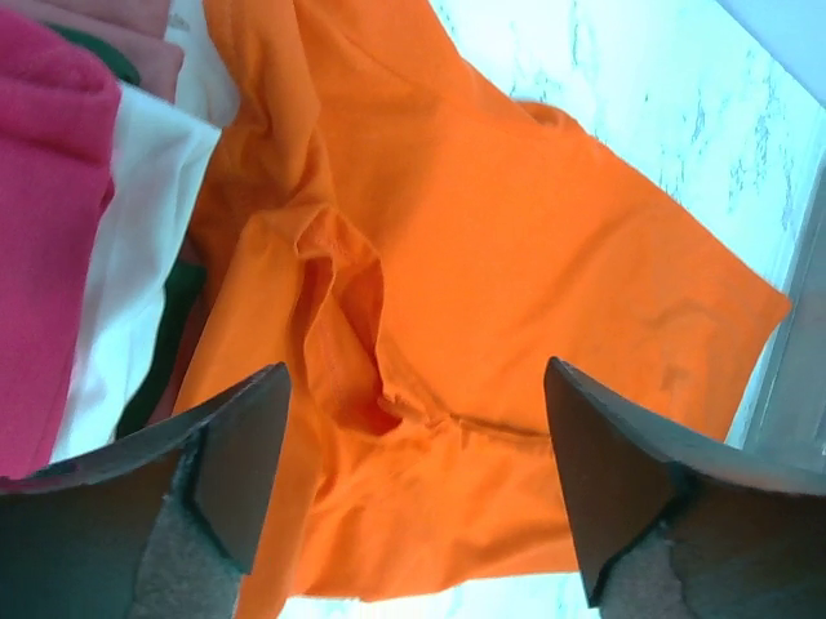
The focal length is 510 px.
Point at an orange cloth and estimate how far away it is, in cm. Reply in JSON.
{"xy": [411, 235], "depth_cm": 26.5}
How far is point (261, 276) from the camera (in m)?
0.201
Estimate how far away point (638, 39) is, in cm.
33.8
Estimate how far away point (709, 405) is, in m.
0.492
